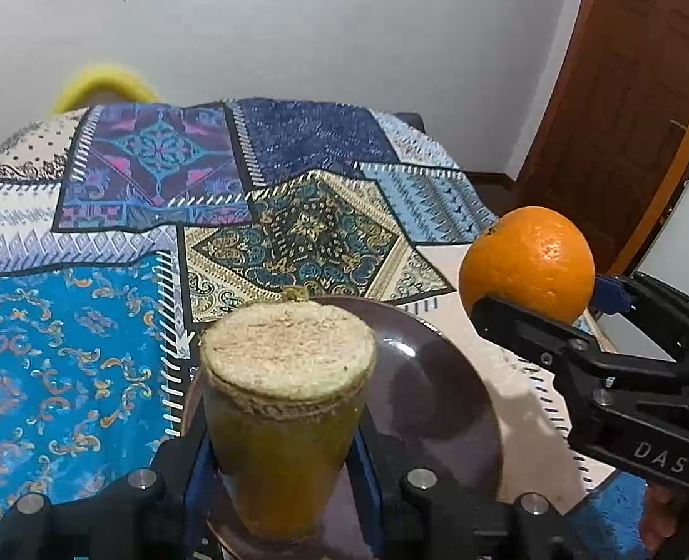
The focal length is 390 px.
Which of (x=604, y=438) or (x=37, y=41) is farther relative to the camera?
(x=37, y=41)

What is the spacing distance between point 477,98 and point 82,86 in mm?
1641

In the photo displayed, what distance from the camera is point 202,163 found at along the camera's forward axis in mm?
413

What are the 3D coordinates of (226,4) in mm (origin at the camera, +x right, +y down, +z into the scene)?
(-312, -842, 906)

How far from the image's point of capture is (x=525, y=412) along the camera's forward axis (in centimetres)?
26.8

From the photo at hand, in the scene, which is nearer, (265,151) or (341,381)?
(341,381)

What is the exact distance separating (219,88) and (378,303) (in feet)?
3.67

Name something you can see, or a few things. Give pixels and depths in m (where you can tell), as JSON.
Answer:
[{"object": "patchwork quilt", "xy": [33, 374], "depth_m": 0.178}, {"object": "wooden door", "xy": [640, 80]}, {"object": "orange", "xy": [527, 264], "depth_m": 0.138}, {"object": "dark purple plate", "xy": [433, 405], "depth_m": 0.240}]

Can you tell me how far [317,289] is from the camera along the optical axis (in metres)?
0.31

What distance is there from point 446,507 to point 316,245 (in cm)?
28.6

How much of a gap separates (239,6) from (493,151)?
1.54 metres

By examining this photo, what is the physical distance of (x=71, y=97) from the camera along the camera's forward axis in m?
0.82

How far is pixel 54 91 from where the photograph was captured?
796 millimetres

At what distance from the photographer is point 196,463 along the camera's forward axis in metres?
0.08

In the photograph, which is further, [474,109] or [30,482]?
[474,109]

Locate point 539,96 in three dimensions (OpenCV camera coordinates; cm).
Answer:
(111.1, -101.9, 177.0)

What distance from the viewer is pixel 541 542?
5.4 centimetres

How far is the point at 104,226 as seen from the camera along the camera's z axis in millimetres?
298
